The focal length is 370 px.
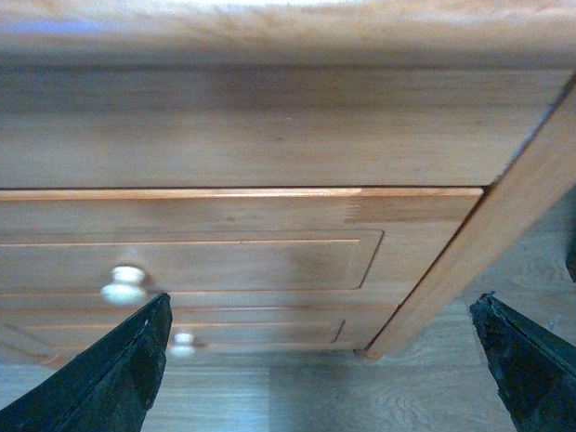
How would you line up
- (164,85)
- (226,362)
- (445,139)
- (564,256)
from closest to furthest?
1. (164,85)
2. (445,139)
3. (226,362)
4. (564,256)

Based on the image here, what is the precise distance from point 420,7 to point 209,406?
0.503 m

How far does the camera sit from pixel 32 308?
270 mm

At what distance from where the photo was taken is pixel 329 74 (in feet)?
0.364

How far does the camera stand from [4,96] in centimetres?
11.5

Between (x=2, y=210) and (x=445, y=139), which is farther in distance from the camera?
(x=2, y=210)

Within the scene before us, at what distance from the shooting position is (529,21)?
8.9 centimetres

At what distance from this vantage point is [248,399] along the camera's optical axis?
47.8 centimetres

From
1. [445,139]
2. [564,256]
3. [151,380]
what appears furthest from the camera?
[564,256]

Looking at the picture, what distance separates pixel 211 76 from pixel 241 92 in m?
0.010

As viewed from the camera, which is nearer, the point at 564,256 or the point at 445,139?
the point at 445,139

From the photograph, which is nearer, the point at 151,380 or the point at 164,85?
the point at 151,380

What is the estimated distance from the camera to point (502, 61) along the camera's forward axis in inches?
3.97

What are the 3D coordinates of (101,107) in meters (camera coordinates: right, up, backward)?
(-0.061, 0.035, -0.120)

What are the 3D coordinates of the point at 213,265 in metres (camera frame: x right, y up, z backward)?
(-0.044, -0.029, -0.217)

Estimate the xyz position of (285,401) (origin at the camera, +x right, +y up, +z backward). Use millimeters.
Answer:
(-3, -242, -477)

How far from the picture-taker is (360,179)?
15.6 centimetres

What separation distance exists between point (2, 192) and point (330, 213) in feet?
0.480

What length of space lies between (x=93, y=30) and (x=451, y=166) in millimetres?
131

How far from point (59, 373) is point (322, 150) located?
10.6 cm

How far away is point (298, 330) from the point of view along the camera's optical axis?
334 mm

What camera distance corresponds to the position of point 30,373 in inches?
19.38
